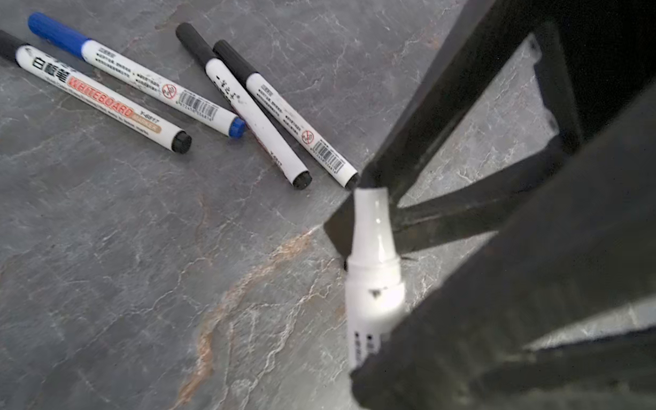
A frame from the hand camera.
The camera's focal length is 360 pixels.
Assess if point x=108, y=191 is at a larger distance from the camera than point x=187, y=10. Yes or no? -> No.
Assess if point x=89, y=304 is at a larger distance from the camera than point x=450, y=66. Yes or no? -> Yes.
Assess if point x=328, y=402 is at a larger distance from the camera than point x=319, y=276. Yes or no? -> No.
